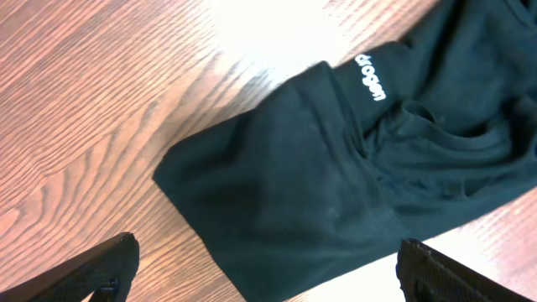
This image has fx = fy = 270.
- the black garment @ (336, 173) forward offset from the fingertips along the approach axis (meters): 0.156
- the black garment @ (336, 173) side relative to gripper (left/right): right
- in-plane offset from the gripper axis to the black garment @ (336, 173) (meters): right by 0.065 and down by 0.062
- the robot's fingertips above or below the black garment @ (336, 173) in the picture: below
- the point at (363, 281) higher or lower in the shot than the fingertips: lower
